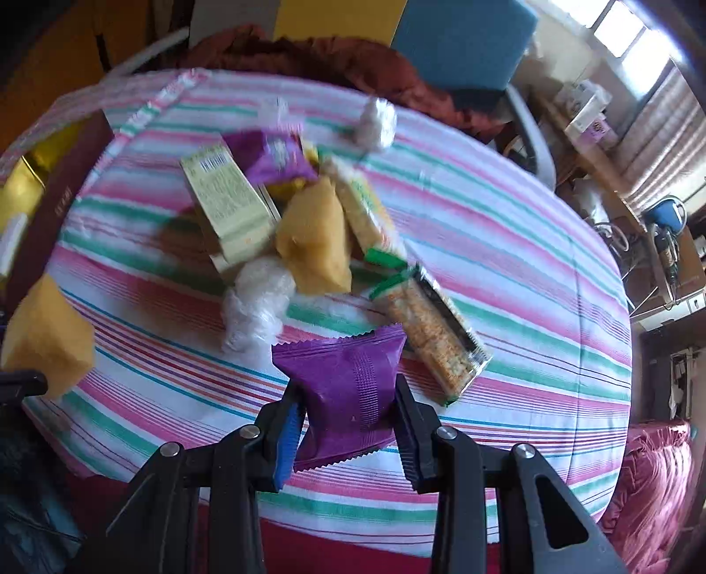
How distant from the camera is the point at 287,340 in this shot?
0.191m

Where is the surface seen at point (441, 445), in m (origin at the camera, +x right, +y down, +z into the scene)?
(0.030, 0.043, 0.074)

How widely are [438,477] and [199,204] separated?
16.2cm

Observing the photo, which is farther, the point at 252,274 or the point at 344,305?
the point at 344,305

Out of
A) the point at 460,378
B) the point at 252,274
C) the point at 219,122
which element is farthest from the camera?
the point at 219,122

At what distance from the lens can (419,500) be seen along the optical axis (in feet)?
0.544

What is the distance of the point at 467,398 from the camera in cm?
20.2

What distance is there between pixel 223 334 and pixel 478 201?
30.1 cm

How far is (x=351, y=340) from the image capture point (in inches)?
4.44

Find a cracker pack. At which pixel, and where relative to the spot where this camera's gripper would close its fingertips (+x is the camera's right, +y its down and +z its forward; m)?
(433,336), offset (0.063, -0.016, 0.065)

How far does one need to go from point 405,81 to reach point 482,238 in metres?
0.359

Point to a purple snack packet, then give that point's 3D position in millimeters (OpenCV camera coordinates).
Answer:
[349,380], at (1, 27, 100)

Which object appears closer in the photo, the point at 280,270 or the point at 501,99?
the point at 280,270

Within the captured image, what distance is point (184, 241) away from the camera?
0.196m

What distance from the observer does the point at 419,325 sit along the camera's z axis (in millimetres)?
196

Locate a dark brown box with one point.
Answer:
(58,199)

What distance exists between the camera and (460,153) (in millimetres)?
303

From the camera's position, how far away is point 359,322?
206 mm

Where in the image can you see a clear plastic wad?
(258, 305)

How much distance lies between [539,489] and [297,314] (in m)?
0.181

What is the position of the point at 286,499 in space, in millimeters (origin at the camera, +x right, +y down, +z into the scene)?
(-42, 133, 152)

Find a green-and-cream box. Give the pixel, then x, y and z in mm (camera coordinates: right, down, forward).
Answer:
[225,199], at (-64, -58, 126)
